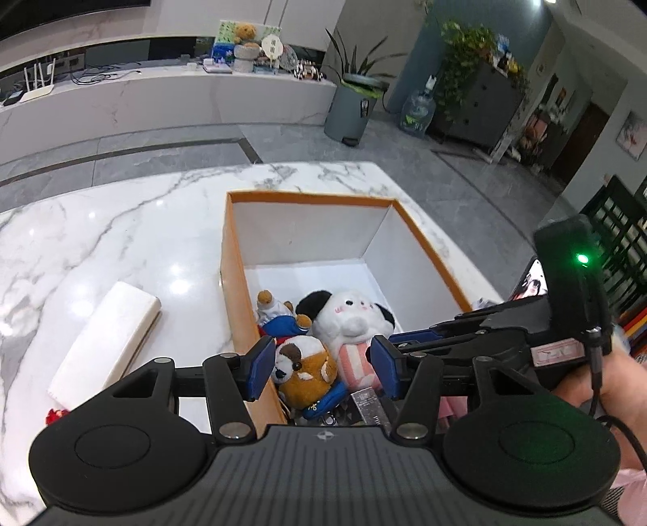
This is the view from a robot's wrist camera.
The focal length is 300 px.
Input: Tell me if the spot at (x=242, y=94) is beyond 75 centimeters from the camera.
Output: yes
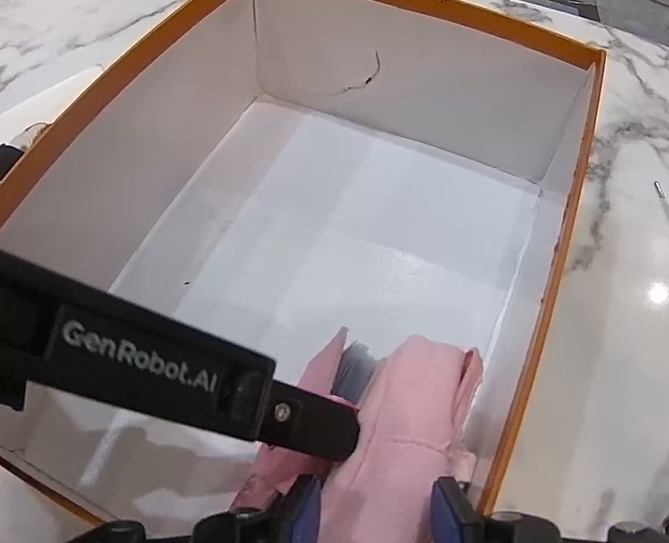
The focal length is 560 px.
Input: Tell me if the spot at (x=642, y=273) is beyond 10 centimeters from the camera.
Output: yes
